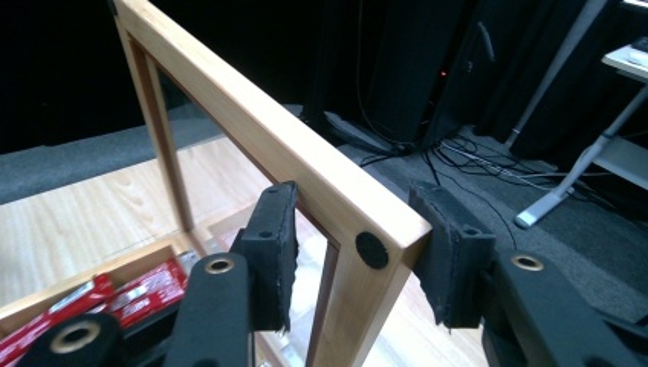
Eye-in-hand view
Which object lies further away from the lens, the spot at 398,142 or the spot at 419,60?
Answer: In this photo, of the spot at 398,142 and the spot at 419,60, the more distant one is the spot at 398,142.
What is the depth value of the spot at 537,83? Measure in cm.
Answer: The depth of the spot at 537,83 is 175 cm.
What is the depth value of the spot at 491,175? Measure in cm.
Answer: The spot at 491,175 lies at roughly 176 cm from the camera.
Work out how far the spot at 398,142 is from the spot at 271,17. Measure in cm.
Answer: As the crow flies, the spot at 398,142 to the spot at 271,17 is 85 cm.
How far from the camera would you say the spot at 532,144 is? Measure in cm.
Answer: Seen from the camera, the spot at 532,144 lies at a depth of 183 cm.
